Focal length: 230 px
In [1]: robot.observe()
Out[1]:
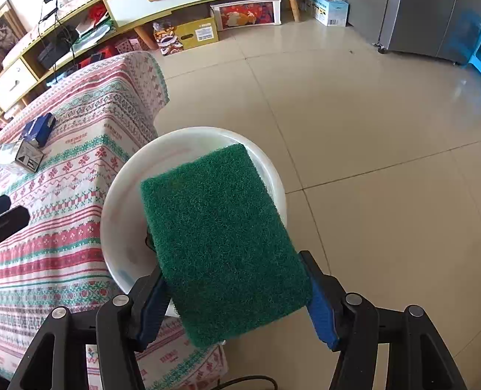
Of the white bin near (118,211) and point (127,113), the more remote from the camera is point (127,113).
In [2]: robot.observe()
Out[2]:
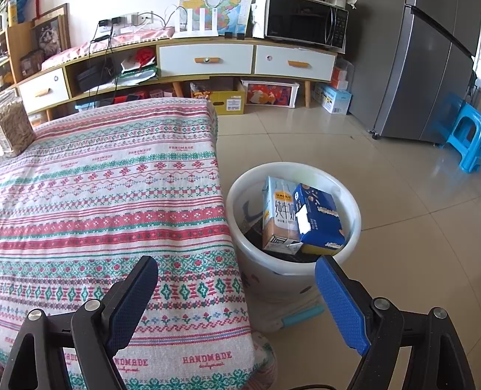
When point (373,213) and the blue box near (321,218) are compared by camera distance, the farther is point (373,213).
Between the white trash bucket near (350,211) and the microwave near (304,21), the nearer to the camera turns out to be the white trash bucket.
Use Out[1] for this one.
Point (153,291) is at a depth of 0.08 metres.
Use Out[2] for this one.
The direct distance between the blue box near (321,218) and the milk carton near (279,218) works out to 0.05 metres.
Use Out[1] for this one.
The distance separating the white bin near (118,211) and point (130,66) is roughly 0.30 metres.
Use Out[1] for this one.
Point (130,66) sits 0.35 metres from the camera.
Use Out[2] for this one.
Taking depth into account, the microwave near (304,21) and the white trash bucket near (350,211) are 1.06 metres apart.
